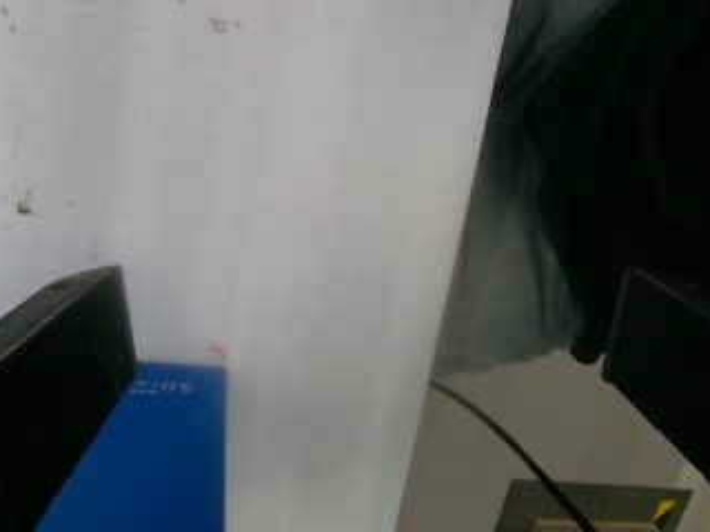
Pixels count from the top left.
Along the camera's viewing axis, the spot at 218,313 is 29.0cm out.
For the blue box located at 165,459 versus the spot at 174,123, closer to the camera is the blue box located at 165,459.
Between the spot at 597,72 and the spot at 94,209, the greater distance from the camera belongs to the spot at 597,72.
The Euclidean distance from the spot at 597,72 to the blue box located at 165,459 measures 39.1cm.
